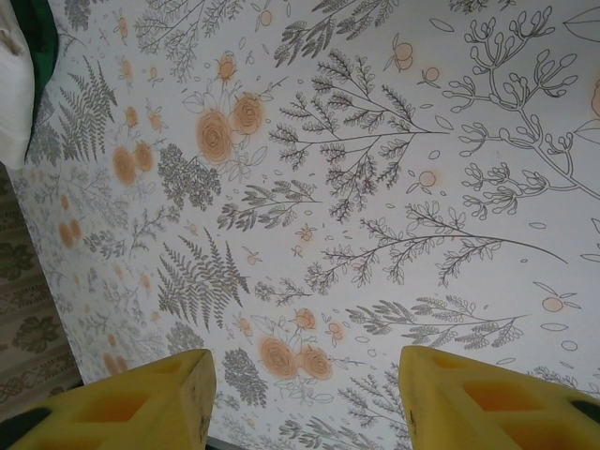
gripper advance to level with the floral table cover at pixel (301, 189) (meters): 0.173
